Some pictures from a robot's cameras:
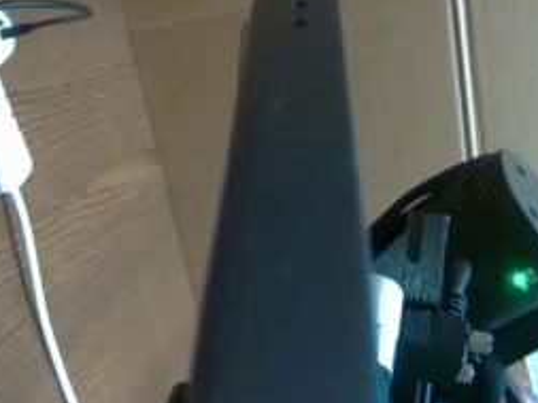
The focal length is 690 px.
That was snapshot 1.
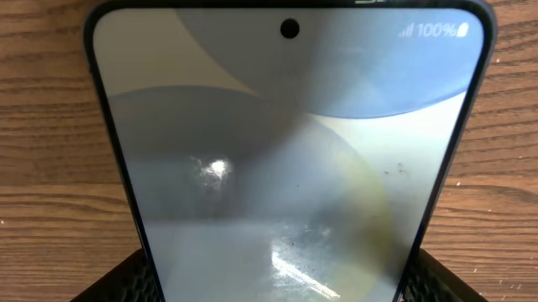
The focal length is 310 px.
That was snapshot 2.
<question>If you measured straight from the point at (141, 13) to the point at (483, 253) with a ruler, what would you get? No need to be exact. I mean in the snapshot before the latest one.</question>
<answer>811 millimetres</answer>
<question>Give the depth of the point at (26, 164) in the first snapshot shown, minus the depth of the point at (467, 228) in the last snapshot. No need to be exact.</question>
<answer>453 millimetres</answer>
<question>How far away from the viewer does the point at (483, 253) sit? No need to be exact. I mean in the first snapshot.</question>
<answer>235 millimetres</answer>
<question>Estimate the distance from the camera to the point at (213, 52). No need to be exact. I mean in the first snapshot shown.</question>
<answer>956 millimetres</answer>
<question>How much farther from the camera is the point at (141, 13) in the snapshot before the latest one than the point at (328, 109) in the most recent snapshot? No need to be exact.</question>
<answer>895 millimetres</answer>
